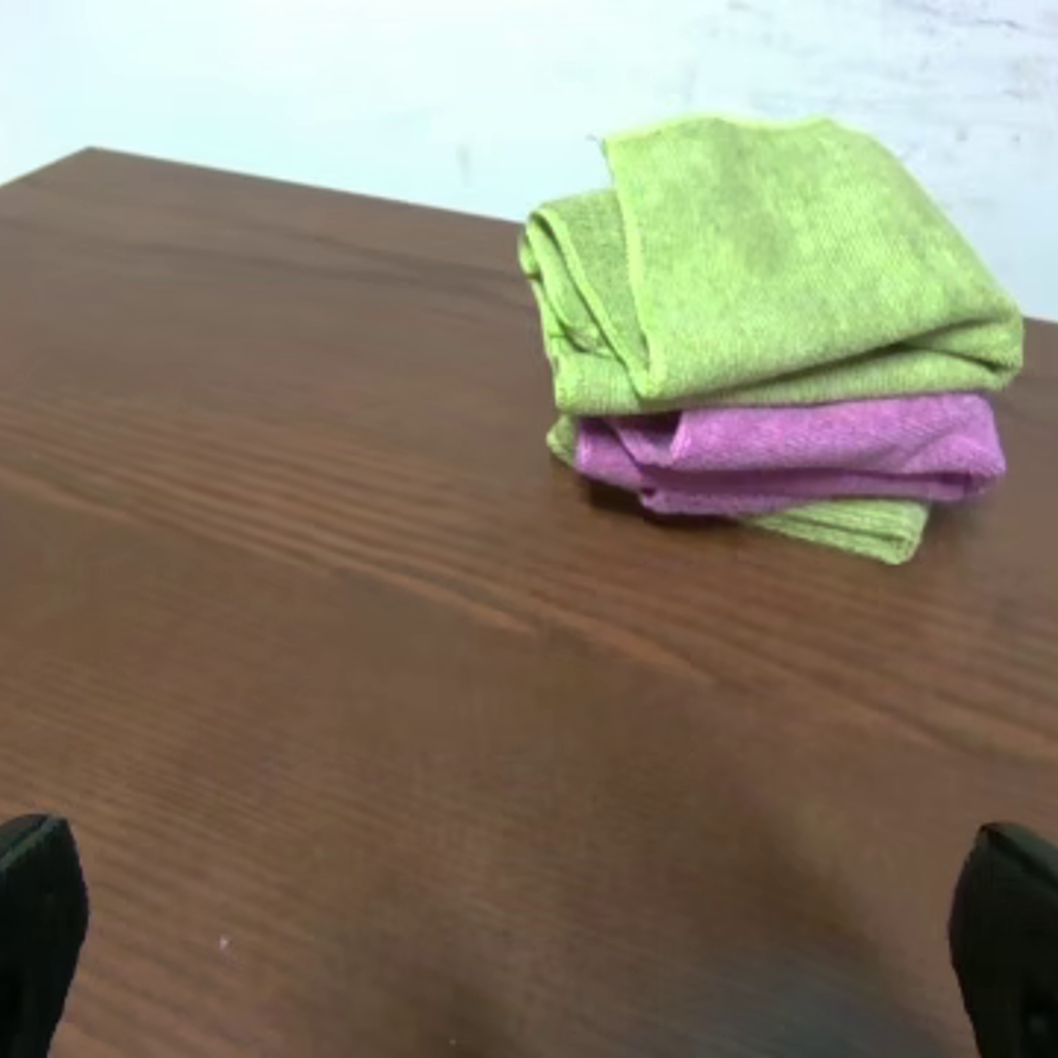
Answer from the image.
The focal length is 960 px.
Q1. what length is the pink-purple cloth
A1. 14.5cm

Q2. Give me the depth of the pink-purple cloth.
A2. 32.3cm

